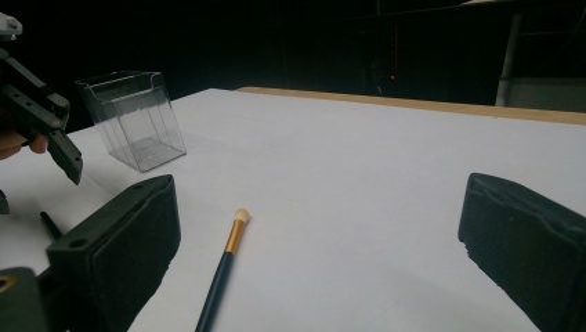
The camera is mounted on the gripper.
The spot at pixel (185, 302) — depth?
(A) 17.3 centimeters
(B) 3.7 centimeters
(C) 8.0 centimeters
(A) 17.3 centimeters
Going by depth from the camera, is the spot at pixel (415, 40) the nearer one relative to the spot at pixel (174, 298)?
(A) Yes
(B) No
(B) No
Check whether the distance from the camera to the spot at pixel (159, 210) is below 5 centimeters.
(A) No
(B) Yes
(A) No
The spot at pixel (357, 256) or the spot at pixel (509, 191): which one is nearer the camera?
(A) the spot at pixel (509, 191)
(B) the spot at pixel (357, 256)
(A) the spot at pixel (509, 191)
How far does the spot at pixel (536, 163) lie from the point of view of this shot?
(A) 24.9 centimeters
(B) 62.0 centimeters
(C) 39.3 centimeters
(A) 24.9 centimeters
